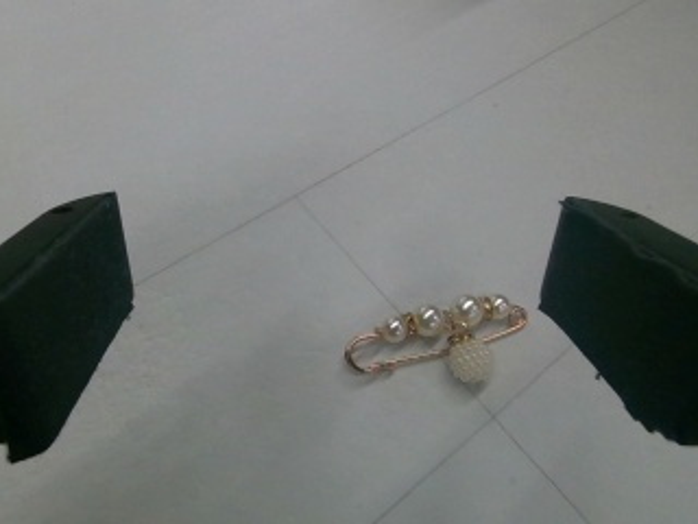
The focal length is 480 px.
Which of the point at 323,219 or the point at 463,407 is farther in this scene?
the point at 323,219

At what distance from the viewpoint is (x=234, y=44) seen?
0.674ft

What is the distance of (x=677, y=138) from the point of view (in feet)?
0.65

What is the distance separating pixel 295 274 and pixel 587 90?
15.0 cm

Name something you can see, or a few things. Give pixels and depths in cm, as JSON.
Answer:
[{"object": "brooch", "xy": [437, 337], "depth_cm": 14.3}]

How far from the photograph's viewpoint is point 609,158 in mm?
188

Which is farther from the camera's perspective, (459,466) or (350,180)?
(350,180)

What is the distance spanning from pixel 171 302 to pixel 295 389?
0.05 m

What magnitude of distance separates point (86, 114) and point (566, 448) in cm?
19.9

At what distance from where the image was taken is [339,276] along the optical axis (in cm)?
15.1

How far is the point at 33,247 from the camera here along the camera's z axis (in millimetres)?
68

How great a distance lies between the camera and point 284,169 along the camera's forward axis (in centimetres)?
17.2

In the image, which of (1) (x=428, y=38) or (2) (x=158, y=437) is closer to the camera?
(2) (x=158, y=437)

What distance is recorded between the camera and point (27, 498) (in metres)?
0.11

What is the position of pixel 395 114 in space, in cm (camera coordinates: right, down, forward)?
(1.8, -5.9, 19.1)

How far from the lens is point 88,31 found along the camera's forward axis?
0.20 metres

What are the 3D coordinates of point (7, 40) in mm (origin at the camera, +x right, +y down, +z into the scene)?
(-151, -98, 195)

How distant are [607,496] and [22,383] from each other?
0.446 ft
